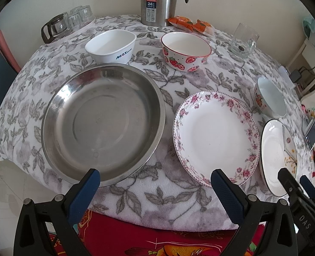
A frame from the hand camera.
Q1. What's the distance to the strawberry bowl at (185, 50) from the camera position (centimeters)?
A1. The strawberry bowl at (185, 50) sits 30.2 centimeters from the camera.

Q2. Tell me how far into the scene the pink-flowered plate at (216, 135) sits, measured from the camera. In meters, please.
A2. The distance from the camera to the pink-flowered plate at (216, 135) is 0.222 meters.

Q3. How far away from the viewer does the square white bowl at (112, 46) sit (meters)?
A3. Seen from the camera, the square white bowl at (112, 46) lies at a depth of 0.291 meters.

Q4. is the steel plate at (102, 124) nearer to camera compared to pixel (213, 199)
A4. no

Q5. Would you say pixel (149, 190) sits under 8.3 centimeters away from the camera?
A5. no

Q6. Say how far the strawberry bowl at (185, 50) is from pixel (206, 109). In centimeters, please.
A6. As the crow flies, the strawberry bowl at (185, 50) to pixel (206, 109) is 18.3 centimeters.

